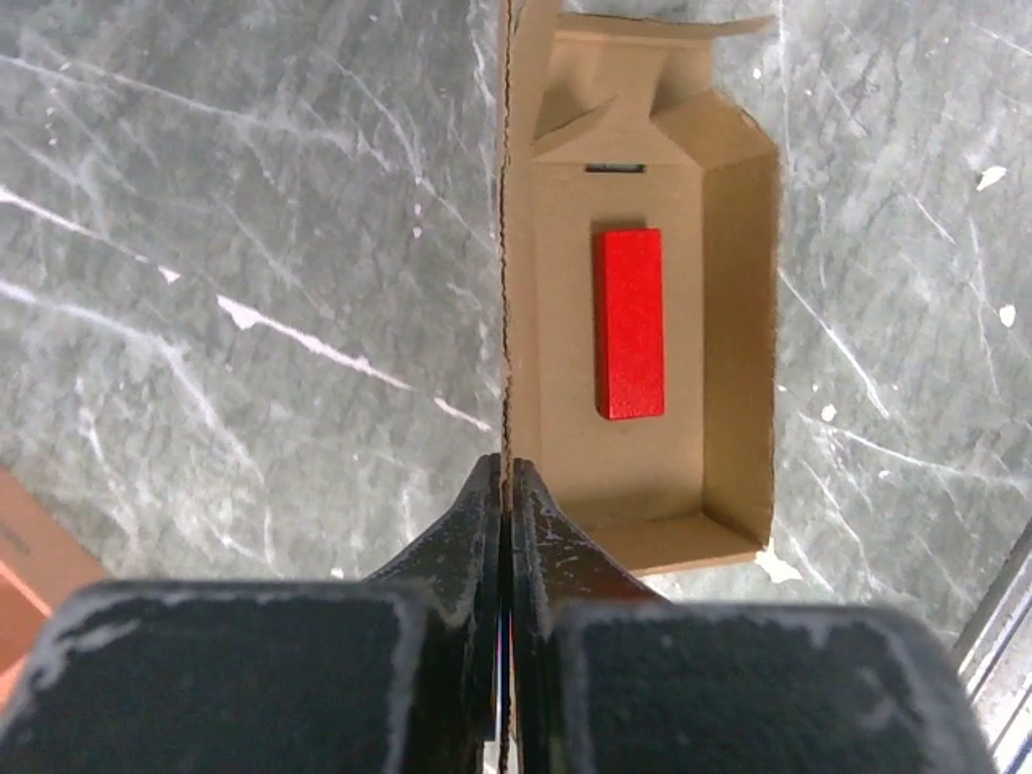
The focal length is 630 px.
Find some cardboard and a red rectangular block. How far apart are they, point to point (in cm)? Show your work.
Cardboard: pixel (621, 137), depth ≈ 29.4 cm
Red rectangular block: pixel (629, 257), depth ≈ 29.0 cm
Gap across the image ≈ 5.7 cm
Depth gap = 29.4 − 29.0 = 0.4 cm
Distance = √(gap across the image² + depth gap²) = √(5.7² + 0.4²) = 5.7 cm
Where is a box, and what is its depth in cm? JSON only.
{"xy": [44, 565], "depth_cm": 28.2}
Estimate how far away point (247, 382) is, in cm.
30.3
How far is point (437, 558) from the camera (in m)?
0.085
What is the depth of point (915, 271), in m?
0.318
